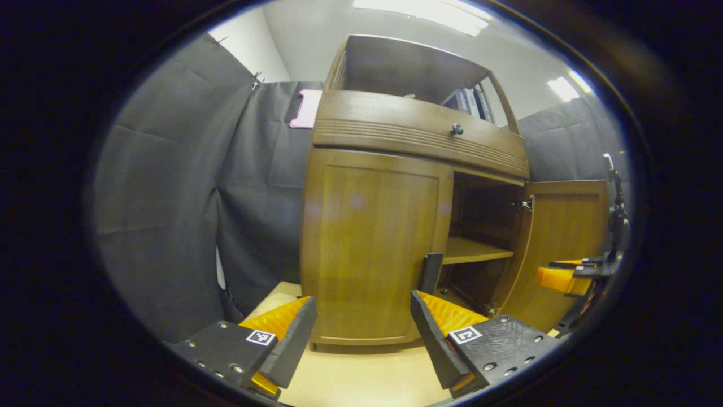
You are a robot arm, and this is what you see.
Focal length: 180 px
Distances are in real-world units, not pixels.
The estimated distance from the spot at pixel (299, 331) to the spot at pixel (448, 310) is 9.8 centimetres.
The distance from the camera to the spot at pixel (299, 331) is 8.2 centimetres.
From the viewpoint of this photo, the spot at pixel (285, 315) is 9.2 centimetres away.
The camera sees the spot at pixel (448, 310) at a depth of 9.3 centimetres.
